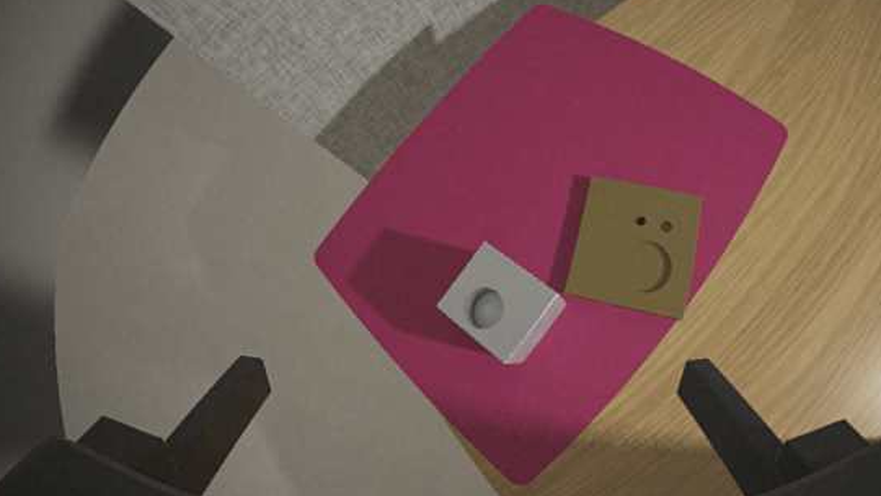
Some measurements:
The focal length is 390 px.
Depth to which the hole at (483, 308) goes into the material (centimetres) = 2.3
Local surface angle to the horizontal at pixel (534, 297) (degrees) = 0
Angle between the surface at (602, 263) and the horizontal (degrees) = 0
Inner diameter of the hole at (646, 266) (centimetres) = 4.0
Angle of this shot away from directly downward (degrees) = 29
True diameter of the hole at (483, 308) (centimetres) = 2.8
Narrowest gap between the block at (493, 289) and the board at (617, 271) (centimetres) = 0.5
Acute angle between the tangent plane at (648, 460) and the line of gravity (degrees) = 90
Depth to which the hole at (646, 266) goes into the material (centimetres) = 0.3
